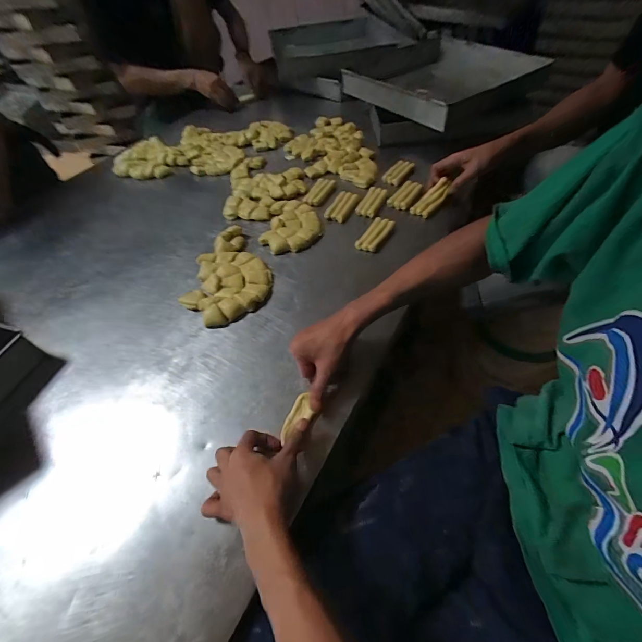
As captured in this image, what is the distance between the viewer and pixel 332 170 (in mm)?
830

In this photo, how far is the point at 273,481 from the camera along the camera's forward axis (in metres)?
0.319

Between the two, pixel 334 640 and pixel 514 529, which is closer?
pixel 334 640

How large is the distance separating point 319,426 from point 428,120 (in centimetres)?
73.9

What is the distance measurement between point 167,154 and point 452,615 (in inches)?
43.26

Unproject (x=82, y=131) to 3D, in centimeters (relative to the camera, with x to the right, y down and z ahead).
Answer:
(-136.2, -108.2, 186.7)

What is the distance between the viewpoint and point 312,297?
1.921 feet

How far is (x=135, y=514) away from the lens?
0.379 meters

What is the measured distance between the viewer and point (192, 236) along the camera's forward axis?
70.9cm

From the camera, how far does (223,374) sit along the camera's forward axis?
483 millimetres

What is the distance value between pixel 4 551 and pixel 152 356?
267mm

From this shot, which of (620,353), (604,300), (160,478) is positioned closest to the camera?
(620,353)

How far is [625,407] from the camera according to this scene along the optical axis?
244 mm

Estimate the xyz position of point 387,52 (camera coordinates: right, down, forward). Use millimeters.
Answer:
(216, -863, 1052)

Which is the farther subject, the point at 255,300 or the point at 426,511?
the point at 255,300

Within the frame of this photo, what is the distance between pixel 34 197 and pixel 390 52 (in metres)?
1.219

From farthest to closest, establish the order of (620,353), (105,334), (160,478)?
1. (105,334)
2. (160,478)
3. (620,353)

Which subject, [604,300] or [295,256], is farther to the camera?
[295,256]

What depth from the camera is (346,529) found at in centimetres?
36.7

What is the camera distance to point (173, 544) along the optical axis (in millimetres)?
359

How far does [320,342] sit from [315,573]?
0.259 m

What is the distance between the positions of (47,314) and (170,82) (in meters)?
0.915

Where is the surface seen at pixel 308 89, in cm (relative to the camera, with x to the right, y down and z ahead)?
(-4.3, -78.7, 111.0)
